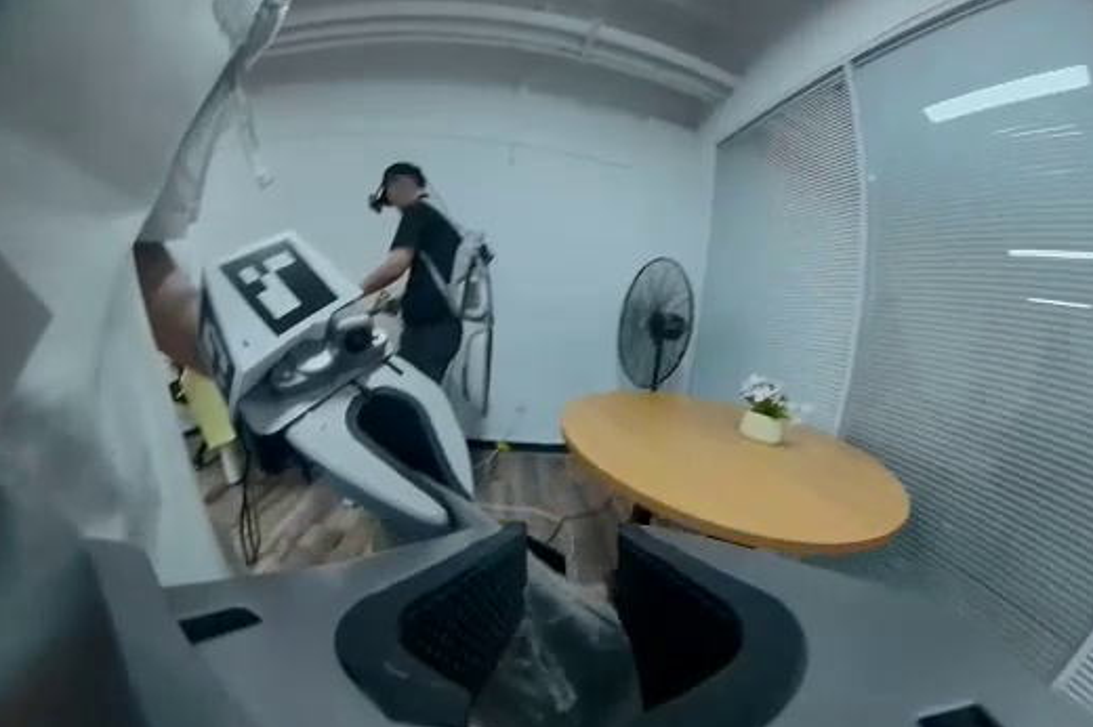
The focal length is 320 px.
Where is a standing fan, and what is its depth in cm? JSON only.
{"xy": [661, 324], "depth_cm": 179.4}
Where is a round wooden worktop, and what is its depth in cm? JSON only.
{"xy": [734, 482], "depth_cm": 57.0}
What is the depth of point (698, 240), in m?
2.047
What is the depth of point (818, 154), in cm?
104.9
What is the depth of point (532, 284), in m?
2.009
